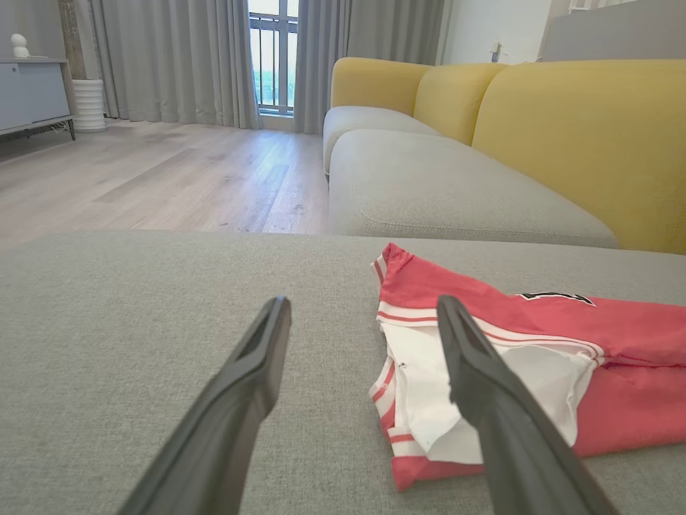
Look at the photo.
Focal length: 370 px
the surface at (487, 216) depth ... 68.6 cm
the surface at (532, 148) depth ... 113.1 cm
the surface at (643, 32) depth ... 108.8 cm
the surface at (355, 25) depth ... 326.2 cm
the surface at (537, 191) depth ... 84.4 cm
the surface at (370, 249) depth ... 43.2 cm
